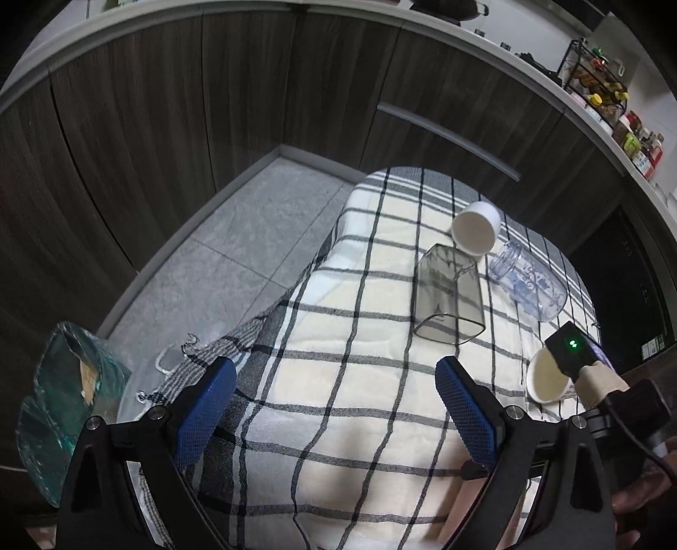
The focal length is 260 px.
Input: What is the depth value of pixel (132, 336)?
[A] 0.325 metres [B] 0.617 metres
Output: B
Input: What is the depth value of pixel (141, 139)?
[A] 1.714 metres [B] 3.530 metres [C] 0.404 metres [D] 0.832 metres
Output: C
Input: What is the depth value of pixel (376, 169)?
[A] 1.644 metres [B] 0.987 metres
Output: B
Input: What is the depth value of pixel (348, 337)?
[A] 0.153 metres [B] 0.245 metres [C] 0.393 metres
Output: B
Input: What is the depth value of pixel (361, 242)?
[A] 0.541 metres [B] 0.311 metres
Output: B
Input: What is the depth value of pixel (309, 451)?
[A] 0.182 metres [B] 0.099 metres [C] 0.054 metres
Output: A
